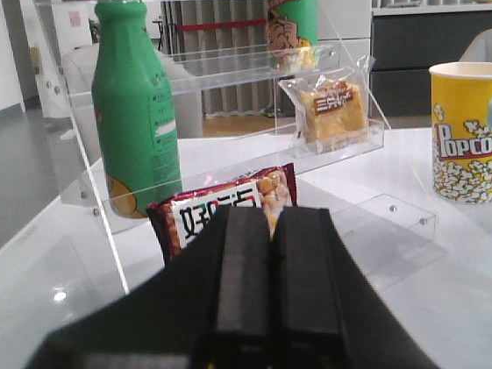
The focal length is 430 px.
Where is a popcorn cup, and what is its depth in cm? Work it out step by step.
Position in the image: (470, 150)
Edges: (478, 62), (478, 202)
Size in pixels = 202 - 62 = 140 px
True size ≈ 19.9 cm
Depth = focal length · true size / size in pixels = 430 · 19.9 / 140 = 61.1 cm
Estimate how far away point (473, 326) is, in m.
0.378
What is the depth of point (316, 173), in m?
0.726
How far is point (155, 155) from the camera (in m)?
0.369
